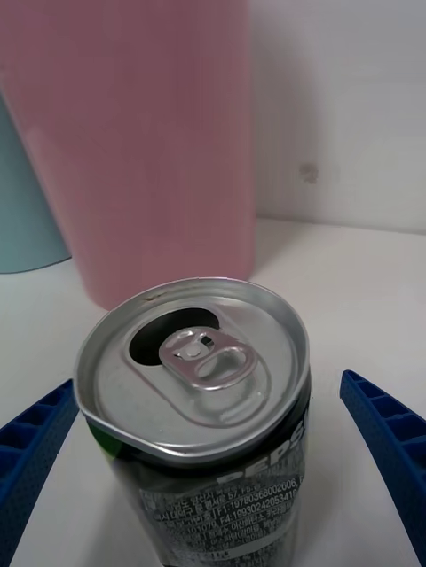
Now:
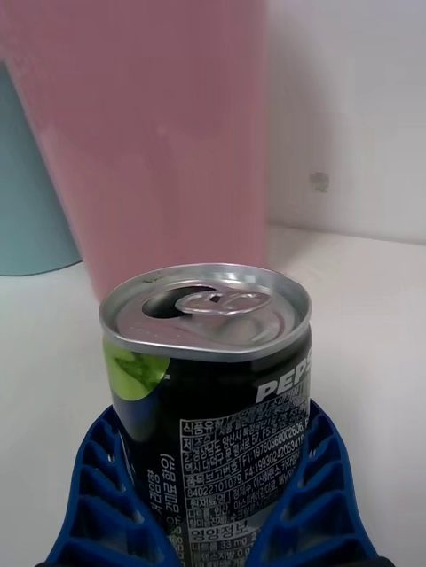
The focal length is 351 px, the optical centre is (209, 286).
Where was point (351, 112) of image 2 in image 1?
[338, 102]
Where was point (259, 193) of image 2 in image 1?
[247, 187]
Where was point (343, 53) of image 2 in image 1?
[328, 43]
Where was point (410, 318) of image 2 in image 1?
[398, 307]
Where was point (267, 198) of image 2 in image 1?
[256, 190]
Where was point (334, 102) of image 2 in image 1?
[320, 92]
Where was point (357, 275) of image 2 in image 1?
[346, 265]
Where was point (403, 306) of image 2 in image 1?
[391, 295]
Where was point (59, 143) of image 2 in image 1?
[43, 142]
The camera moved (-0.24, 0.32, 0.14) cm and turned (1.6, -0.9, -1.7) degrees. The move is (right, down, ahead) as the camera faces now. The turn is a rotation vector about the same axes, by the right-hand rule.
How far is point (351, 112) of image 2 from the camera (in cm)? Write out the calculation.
In image 1: (338, 102)
Lens distortion: small
Without the rotation = (338, 102) rotated by (-1.6, 0.9, 1.7) degrees = (348, 117)
Shift in y = 117 − 112 = 5 px, too small to triangulate
Depth ≈ 27.1 cm
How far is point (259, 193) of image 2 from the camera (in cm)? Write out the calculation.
In image 1: (247, 187)
Lens distortion: small
Without the rotation = (247, 187) rotated by (-1.6, 0.9, 1.7) degrees = (255, 199)
Shift in y = 199 − 193 = 6 px, too small to triangulate
Depth ≈ 23.9 cm
